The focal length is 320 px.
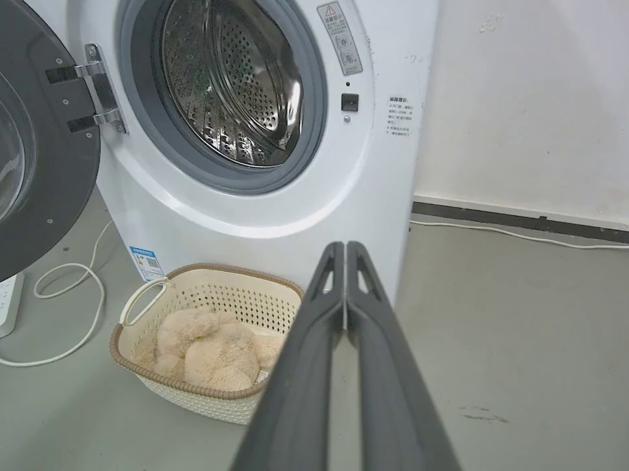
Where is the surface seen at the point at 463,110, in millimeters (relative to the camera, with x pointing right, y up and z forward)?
(399, 336, 827)

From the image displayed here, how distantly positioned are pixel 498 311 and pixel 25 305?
115.1 cm

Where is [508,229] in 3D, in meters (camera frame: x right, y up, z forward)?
(0.597, 0.018, 0.945)

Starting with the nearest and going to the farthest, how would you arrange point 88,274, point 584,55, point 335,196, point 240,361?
1. point 335,196
2. point 240,361
3. point 584,55
4. point 88,274

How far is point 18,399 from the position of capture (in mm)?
620

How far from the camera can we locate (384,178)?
17.29 inches

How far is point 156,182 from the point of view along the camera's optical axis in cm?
62.2

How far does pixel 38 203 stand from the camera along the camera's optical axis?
1.687 ft

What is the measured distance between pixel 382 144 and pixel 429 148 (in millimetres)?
568

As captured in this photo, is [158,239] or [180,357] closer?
[180,357]

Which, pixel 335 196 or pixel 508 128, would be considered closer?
pixel 335 196

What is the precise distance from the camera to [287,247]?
0.579 meters

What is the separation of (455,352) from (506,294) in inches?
9.24

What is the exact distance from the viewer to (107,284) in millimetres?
863

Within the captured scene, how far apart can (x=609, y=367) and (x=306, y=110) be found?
758mm

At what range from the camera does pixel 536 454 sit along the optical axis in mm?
485

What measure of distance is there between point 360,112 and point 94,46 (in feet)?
1.405

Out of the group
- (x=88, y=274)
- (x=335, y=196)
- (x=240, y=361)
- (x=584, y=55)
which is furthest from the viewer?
(x=88, y=274)

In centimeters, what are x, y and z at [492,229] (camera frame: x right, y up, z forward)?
(55.1, 1.8, 95.5)

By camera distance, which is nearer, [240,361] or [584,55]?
[240,361]

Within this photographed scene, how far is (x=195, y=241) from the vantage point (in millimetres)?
657

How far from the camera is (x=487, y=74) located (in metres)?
0.762

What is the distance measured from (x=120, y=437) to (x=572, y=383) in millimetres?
825
